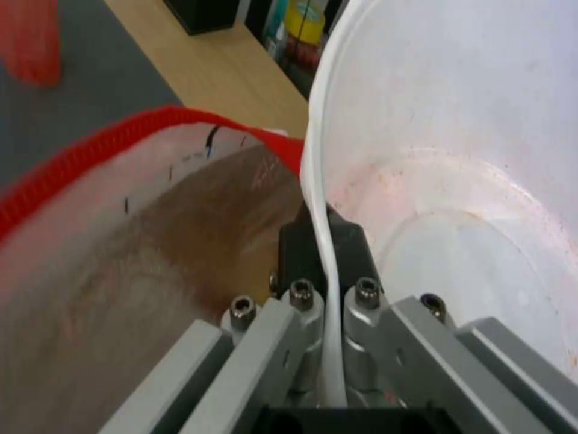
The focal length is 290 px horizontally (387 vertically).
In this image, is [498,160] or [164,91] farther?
[164,91]

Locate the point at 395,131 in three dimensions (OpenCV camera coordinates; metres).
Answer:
(0.070, -0.042, 0.190)

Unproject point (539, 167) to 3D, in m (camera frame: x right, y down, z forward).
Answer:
(0.158, -0.023, 0.183)

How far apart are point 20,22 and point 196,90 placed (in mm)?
236

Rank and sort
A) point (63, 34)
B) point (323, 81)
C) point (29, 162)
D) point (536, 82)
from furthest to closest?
point (63, 34) → point (29, 162) → point (536, 82) → point (323, 81)

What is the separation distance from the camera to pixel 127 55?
48.8 centimetres

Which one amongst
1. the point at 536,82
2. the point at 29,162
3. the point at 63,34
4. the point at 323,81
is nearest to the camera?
the point at 323,81

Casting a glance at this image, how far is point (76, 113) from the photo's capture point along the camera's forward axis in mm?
405

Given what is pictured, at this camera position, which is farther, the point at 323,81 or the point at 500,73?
the point at 500,73

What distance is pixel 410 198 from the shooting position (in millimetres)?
198

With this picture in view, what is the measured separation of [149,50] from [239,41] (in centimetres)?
19.9

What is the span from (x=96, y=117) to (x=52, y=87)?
63 millimetres

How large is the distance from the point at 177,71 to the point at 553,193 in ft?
1.752

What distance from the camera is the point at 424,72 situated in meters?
0.177

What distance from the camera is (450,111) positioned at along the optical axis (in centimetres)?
19.0

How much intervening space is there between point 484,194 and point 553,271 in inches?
2.03

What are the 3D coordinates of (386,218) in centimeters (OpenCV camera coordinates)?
(6.5, 0.1, 19.4)

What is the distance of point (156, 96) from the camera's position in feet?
1.570

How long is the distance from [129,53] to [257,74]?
0.241 m

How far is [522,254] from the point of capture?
18.7cm

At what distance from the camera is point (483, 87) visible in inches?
7.07

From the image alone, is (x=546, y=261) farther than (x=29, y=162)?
No

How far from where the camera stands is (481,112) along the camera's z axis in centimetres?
18.6
